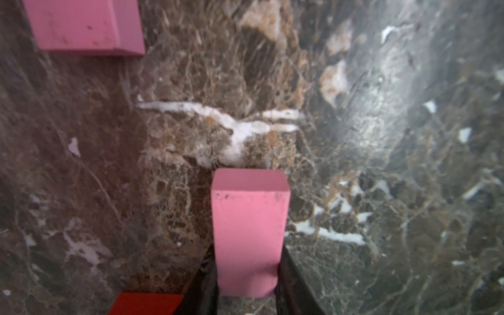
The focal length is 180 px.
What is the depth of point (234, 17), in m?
0.07
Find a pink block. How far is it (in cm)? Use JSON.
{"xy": [251, 194], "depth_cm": 6.0}
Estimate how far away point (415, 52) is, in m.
0.07
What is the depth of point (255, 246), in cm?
7.2
